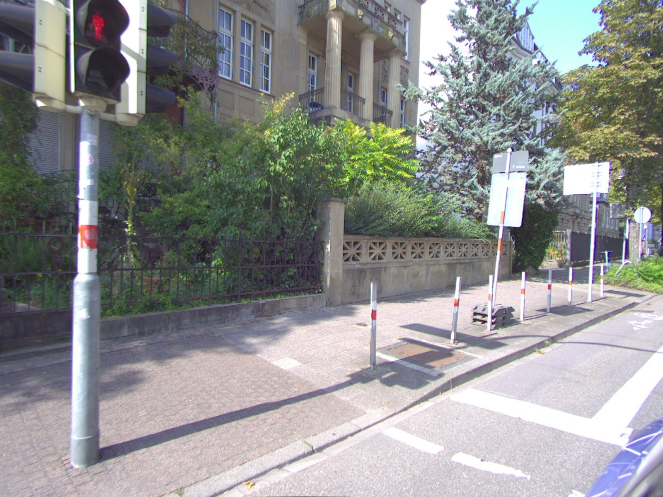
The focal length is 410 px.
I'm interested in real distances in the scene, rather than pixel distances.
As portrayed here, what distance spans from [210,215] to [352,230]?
10.2ft

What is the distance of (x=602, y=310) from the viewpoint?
9610 millimetres

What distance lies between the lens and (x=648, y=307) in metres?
11.0

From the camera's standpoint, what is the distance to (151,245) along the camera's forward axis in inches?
360

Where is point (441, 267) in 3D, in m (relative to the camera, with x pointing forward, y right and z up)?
(11.56, 3.01, -0.50)

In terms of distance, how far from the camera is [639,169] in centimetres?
1708

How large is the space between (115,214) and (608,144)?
1659 cm

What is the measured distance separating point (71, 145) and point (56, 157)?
0.44m

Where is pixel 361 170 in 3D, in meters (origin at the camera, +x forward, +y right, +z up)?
(9.42, 0.66, 1.71)

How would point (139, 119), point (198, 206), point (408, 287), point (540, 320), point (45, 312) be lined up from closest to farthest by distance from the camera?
point (139, 119) → point (45, 312) → point (198, 206) → point (540, 320) → point (408, 287)

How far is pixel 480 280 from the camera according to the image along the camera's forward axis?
1371cm

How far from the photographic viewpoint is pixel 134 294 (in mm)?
6065

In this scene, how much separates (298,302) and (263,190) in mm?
2008

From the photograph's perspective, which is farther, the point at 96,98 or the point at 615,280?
the point at 615,280

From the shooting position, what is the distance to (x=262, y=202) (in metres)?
7.69

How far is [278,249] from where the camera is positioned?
743 centimetres

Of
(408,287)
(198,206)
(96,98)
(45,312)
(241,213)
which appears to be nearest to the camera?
(96,98)

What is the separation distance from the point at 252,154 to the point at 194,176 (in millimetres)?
1838

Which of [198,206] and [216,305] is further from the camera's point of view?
[198,206]

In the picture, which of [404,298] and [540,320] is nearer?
[540,320]

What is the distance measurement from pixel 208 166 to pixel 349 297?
381cm

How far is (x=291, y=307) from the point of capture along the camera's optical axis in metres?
7.20

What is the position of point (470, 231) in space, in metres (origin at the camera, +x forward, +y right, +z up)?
(13.59, 4.46, 0.53)
